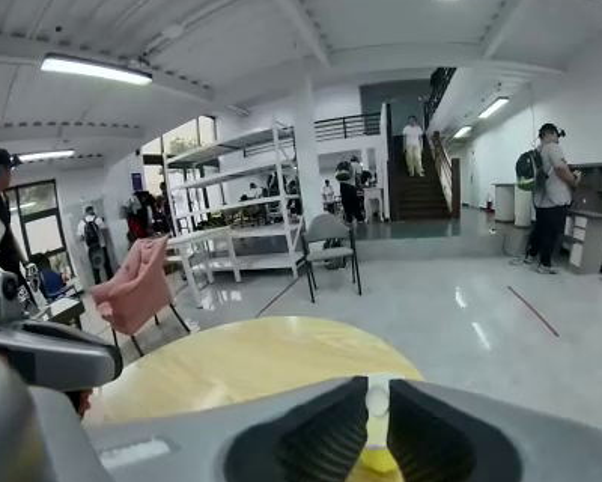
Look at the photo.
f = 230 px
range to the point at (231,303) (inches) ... 104.4
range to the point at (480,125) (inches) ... 179.8
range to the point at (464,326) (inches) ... 51.1
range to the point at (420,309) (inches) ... 65.9
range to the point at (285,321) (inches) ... 19.6
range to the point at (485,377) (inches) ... 32.6
